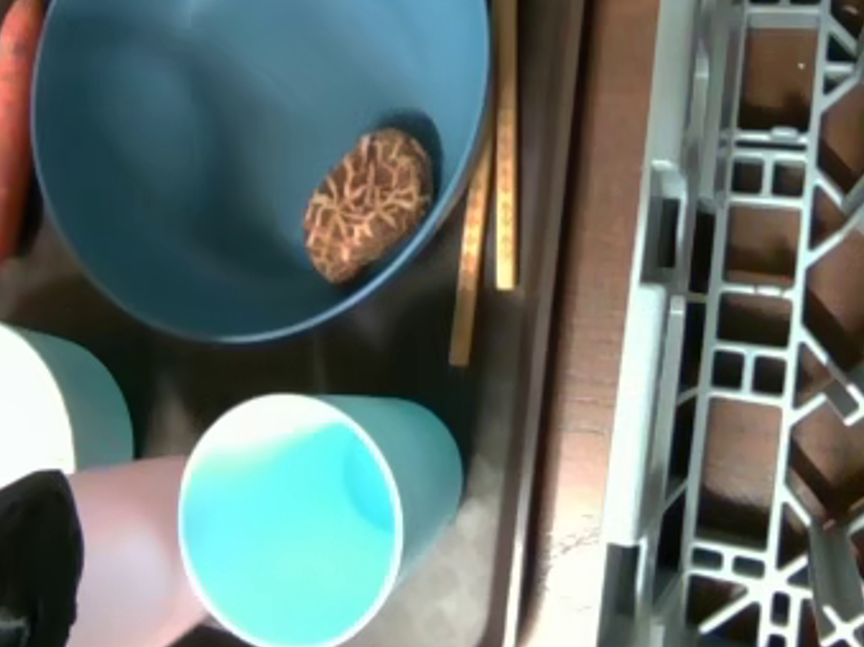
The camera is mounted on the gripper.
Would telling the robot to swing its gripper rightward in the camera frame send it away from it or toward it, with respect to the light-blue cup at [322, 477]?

Away from it.

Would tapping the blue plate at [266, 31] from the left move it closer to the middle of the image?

Yes.

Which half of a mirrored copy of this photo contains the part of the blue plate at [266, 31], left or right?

Right.

